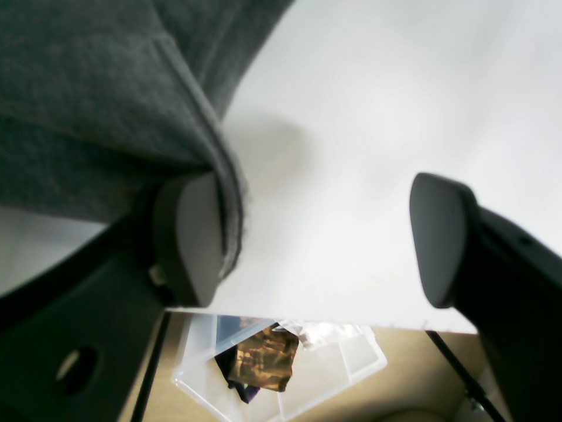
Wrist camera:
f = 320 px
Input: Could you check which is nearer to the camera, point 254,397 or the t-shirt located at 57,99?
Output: the t-shirt located at 57,99
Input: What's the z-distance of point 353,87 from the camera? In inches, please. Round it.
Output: about 6 inches
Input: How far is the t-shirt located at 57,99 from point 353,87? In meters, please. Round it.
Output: about 0.11 meters
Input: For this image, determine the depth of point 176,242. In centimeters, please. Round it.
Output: about 8 centimeters
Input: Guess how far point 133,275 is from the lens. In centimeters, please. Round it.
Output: about 8 centimeters
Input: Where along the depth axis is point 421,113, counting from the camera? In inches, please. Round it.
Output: about 6 inches
